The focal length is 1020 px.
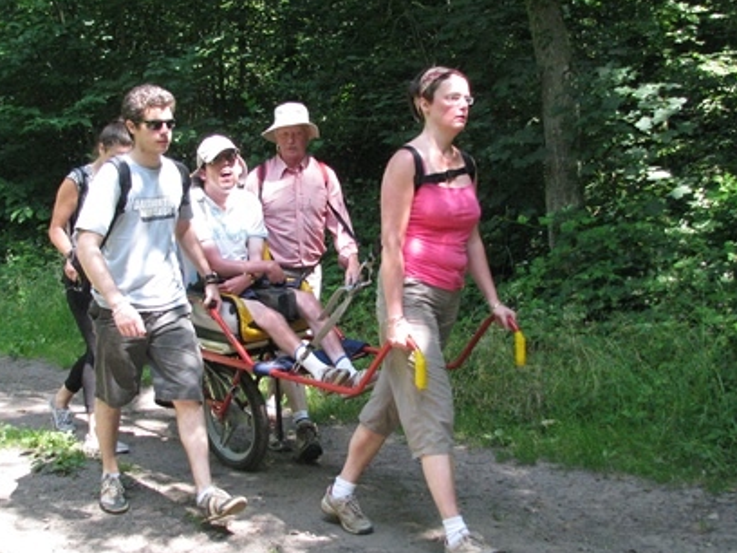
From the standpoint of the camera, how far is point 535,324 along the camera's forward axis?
7826 millimetres

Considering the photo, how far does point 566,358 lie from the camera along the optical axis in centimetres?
707

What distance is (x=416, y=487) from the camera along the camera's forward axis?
5670mm

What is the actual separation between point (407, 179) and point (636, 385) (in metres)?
2.73

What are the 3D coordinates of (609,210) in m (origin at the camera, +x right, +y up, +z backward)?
(2.15, 0.59, -9.14)

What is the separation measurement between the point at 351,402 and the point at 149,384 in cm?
199

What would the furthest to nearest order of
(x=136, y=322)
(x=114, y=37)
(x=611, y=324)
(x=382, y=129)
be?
(x=114, y=37)
(x=382, y=129)
(x=611, y=324)
(x=136, y=322)

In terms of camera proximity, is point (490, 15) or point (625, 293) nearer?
point (625, 293)

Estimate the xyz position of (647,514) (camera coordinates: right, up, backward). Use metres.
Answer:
(1.40, -1.19, -5.11)

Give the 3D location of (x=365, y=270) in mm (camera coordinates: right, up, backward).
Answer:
(-16, 35, -5669)

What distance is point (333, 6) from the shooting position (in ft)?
40.1

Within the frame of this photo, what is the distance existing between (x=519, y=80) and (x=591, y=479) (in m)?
5.15

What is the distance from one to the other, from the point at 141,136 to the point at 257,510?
1.98m

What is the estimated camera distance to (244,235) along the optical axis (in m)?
6.13

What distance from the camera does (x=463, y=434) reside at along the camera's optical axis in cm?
646

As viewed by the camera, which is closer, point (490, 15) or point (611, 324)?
point (611, 324)

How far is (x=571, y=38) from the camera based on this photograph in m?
10.1

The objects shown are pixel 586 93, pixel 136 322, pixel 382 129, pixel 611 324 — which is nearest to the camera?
pixel 136 322

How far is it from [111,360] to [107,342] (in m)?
0.09

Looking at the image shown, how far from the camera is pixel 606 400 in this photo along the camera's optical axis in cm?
650

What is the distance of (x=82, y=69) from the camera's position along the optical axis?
45.7 feet

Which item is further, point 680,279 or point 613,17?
point 613,17

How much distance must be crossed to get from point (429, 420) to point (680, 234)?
4.59m
